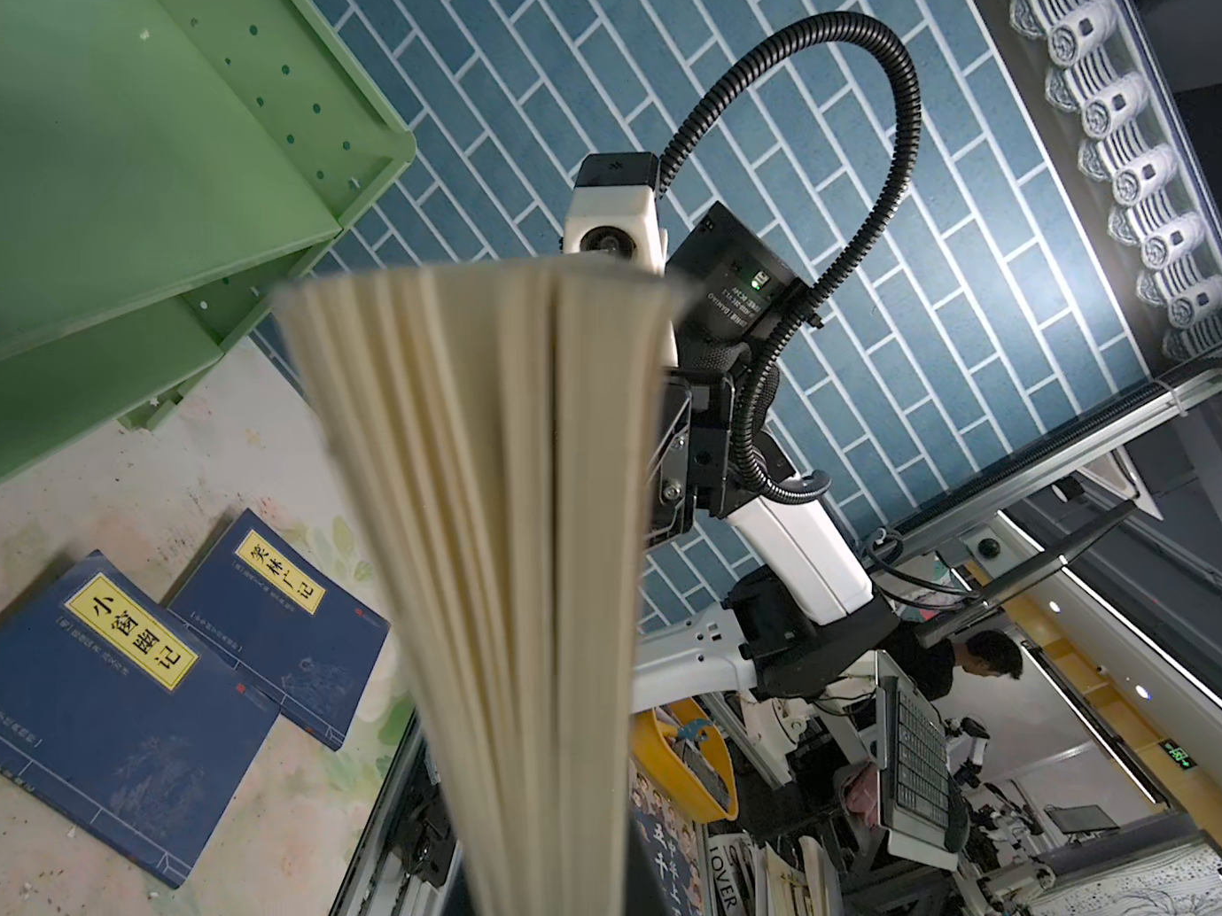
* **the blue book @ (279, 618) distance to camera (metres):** 0.546
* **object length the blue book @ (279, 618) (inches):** 7.3
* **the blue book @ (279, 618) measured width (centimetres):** 11.5
